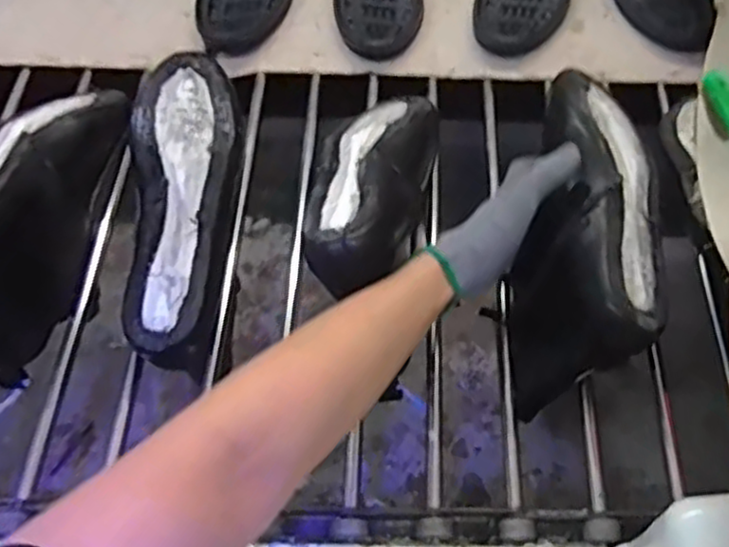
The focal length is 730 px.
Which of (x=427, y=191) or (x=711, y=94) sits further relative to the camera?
(x=427, y=191)

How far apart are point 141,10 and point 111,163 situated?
220mm

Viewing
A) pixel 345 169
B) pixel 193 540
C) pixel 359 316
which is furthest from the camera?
pixel 345 169

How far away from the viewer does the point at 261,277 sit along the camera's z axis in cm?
82.2

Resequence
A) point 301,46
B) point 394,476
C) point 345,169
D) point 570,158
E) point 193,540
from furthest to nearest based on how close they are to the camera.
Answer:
point 301,46, point 394,476, point 345,169, point 570,158, point 193,540

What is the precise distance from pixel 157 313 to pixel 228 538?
260 millimetres

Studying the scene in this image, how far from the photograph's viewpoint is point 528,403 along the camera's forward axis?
55.3cm

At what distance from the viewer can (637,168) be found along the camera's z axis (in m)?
0.538

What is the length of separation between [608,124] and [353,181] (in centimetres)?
20.6

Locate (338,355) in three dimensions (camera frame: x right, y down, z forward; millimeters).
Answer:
(-12, 45, 416)

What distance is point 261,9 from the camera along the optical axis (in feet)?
2.581

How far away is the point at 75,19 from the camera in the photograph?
0.822 m

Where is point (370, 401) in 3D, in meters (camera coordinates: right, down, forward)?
(0.006, 0.076, 0.444)

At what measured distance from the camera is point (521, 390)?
558 millimetres

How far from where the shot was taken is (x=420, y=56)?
73.0 cm

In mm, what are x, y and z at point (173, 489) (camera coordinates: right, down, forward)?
(-80, 92, 335)

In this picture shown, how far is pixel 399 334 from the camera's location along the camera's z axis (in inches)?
17.75

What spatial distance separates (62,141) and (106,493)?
412 mm

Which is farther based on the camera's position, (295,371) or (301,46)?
(301,46)

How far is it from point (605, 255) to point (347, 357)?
0.195m

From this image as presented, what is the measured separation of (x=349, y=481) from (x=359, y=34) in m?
0.448

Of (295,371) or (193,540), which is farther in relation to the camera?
(295,371)

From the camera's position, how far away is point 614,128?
553 mm
